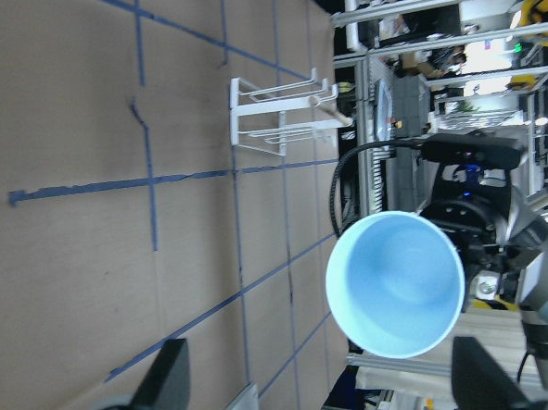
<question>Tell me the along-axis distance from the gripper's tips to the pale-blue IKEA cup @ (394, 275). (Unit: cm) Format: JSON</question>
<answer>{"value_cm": 14.4}</answer>
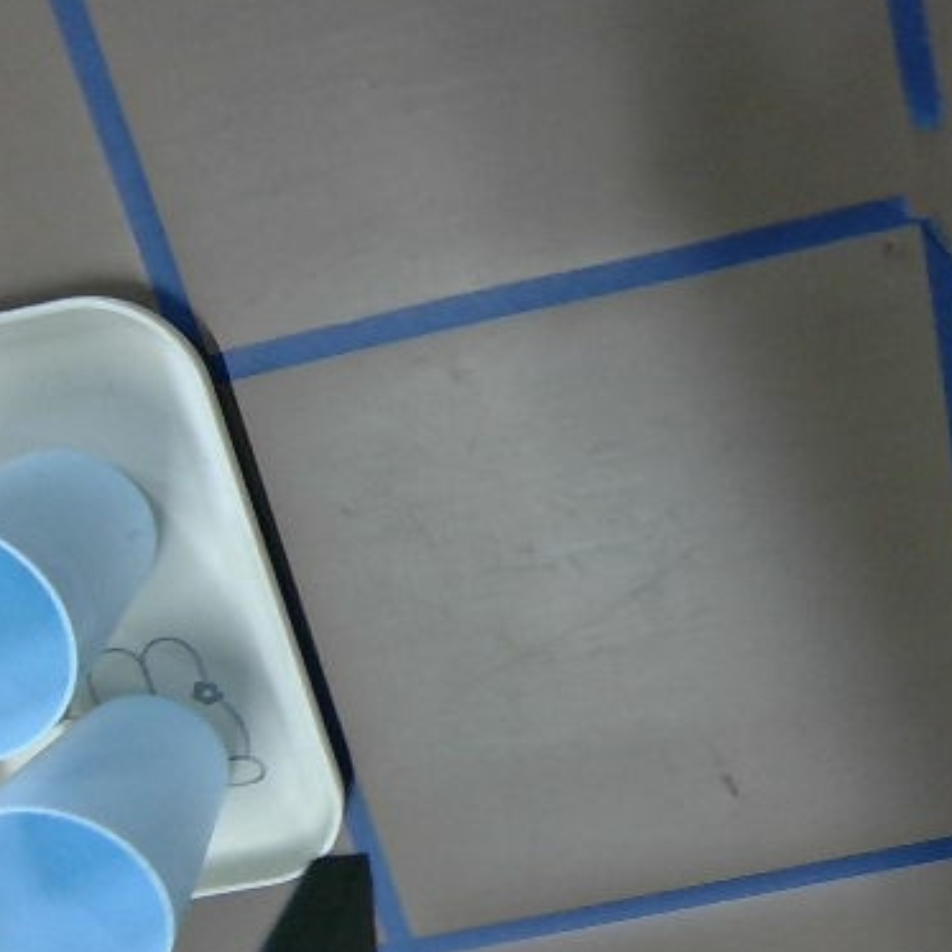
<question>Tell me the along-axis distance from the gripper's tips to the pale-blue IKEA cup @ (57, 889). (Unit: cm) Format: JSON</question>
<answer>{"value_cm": 19.0}</answer>
